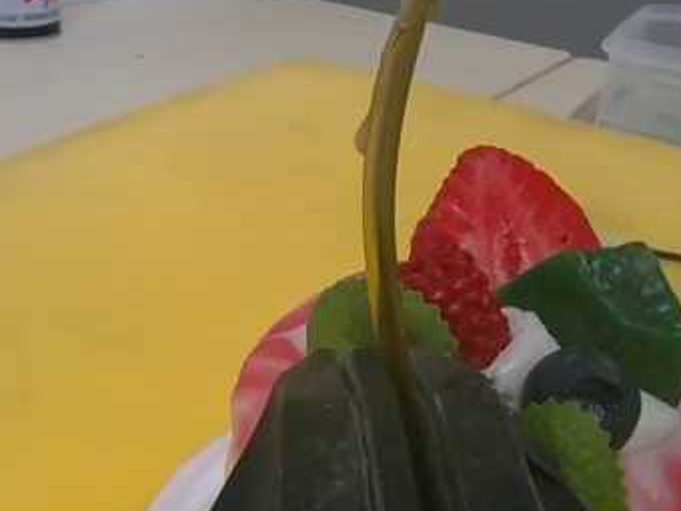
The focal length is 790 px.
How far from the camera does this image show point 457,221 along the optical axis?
13.0cm

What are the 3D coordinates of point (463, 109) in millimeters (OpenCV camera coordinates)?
(69, -83, 456)

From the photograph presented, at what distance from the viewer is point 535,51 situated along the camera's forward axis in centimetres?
66.0

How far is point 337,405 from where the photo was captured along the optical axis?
0.244 feet

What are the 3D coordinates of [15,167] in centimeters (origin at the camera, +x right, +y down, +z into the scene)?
(-14.4, -3.9, 34.4)

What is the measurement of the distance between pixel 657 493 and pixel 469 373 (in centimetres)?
3.8

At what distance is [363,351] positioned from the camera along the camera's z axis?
9.1 centimetres

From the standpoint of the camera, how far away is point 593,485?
0.084m

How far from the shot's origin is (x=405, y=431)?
0.239ft

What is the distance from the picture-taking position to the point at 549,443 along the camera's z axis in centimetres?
8.6

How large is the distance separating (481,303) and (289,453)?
5.1 cm

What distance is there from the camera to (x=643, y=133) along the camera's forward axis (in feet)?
1.554

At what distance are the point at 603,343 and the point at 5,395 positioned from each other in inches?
6.51

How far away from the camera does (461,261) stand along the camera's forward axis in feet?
0.379

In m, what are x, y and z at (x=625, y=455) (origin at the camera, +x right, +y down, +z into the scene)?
(0.038, 0.026, 0.104)
